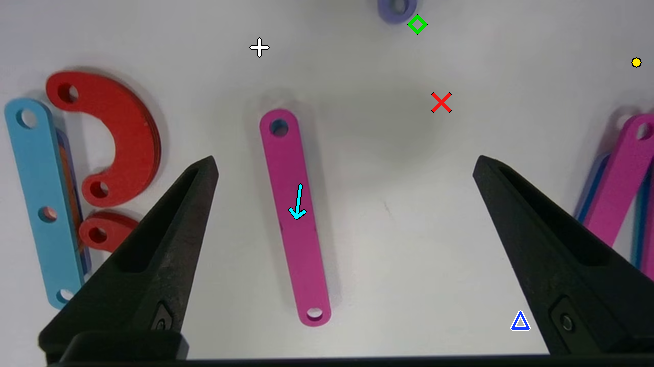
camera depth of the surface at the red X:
17.7 cm
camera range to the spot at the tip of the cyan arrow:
18.1 cm
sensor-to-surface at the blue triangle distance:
21.5 cm
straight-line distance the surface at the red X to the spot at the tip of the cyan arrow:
10.0 cm
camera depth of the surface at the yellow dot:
17.5 cm
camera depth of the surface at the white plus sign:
16.8 cm
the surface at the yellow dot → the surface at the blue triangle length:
16.5 cm
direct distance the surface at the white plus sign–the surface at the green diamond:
8.2 cm
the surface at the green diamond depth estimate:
16.7 cm
